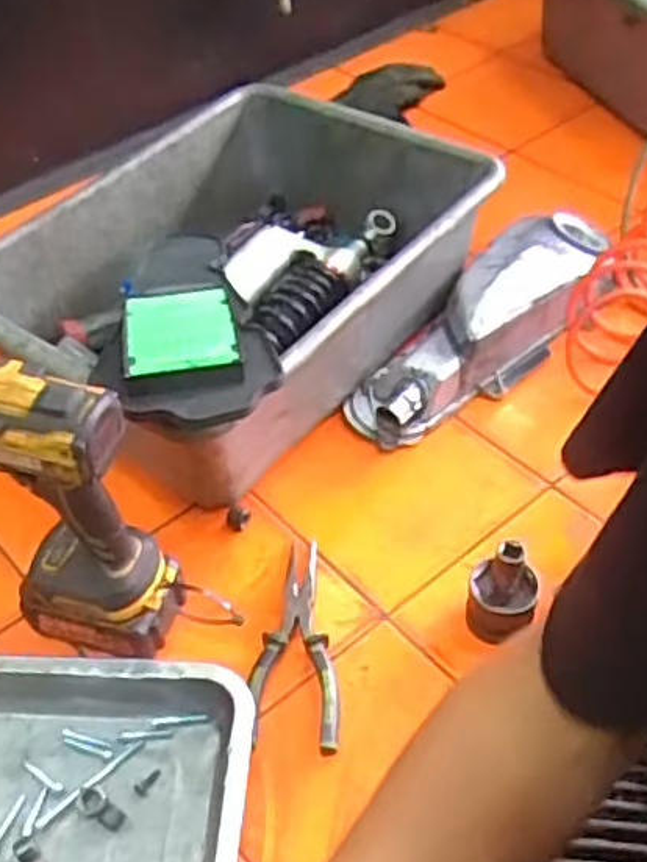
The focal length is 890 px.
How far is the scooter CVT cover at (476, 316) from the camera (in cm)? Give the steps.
Edge pixels: (585, 220), (383, 449)
Physical size across the view ≈ 30.3 cm
Apparent size = sqrt((585 - 383)^2 + (449 - 220)^2) = 305 px
Depth = focal length * physical size / apparent size = 890 * 30.3 / 305 = 88.4 cm
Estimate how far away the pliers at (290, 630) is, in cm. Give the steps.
Edge pixels: (297, 542), (327, 756)
Physical size across the view ≈ 16.8 cm
Apparent size = sqrt((327 - 297)^2 + (756 - 542)^2) = 216 px
Depth = focal length * physical size / apparent size = 890 * 16.8 / 216 = 69.2 cm
